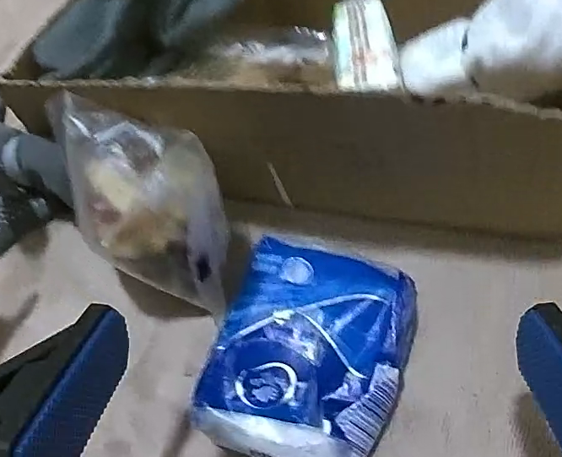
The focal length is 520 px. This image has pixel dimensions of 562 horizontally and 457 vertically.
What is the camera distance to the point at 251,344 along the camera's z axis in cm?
16.6

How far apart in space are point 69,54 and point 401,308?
0.643 feet

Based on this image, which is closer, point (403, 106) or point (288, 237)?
point (403, 106)

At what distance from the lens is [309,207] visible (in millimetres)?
212

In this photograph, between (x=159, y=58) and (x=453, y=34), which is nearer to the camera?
(x=453, y=34)

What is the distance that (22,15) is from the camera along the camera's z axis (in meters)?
0.469

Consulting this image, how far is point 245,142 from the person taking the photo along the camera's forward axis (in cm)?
18.4

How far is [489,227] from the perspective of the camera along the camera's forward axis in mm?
178

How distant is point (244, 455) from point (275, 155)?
106mm

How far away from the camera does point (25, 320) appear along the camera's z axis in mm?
223

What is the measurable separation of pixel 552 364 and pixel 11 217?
24.5 cm

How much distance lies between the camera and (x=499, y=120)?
0.134m

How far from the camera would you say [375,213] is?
0.652ft

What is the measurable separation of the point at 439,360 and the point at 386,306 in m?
0.027

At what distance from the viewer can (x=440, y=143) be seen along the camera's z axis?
0.150m

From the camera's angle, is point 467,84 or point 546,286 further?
point 467,84

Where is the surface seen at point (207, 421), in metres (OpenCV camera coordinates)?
(-0.025, 0.063, 0.161)

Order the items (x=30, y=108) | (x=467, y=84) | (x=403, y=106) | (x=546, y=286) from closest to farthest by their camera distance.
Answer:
(x=403, y=106) → (x=546, y=286) → (x=467, y=84) → (x=30, y=108)

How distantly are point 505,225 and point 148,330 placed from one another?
14.2cm

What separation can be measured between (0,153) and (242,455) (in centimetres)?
17.9

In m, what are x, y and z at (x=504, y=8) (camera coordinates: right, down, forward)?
(0.085, -0.082, 0.172)

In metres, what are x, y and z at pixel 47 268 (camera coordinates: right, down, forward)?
(-0.114, 0.022, 0.237)

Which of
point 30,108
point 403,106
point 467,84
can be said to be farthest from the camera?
point 30,108
